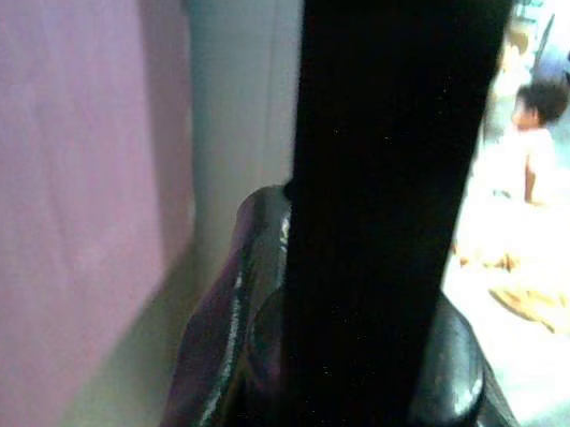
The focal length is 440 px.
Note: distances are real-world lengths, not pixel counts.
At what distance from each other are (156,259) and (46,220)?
0.743 ft

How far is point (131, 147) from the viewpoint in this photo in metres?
0.474

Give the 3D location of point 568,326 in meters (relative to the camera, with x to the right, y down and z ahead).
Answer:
(0.755, 0.302, 1.168)

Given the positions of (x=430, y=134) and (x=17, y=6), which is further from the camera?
(x=17, y=6)

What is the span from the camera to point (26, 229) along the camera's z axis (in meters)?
0.336

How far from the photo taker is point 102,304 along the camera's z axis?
1.506 feet

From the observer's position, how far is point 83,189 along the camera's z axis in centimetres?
39.9

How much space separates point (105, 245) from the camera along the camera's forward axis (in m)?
0.450

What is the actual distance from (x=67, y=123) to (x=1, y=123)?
68 millimetres

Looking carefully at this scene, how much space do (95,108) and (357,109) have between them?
15.89 inches

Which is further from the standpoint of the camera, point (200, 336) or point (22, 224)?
point (22, 224)

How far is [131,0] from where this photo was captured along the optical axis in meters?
0.439

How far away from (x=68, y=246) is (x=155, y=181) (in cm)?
17.4

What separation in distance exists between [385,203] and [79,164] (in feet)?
1.283

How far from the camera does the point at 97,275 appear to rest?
440 millimetres

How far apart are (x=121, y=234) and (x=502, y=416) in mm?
466

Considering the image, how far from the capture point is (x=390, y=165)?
0.055 meters

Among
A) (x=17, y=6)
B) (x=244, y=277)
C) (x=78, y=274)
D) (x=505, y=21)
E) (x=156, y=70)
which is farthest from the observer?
(x=156, y=70)

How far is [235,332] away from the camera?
2.52 inches

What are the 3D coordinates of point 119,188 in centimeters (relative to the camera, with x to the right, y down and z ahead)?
(-17.5, -2.7, 46.2)

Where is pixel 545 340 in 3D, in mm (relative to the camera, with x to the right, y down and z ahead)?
(668, 326, 1122)

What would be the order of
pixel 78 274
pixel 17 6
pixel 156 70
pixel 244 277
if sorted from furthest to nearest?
pixel 156 70 → pixel 78 274 → pixel 17 6 → pixel 244 277

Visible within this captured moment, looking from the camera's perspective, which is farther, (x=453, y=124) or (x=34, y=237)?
(x=34, y=237)
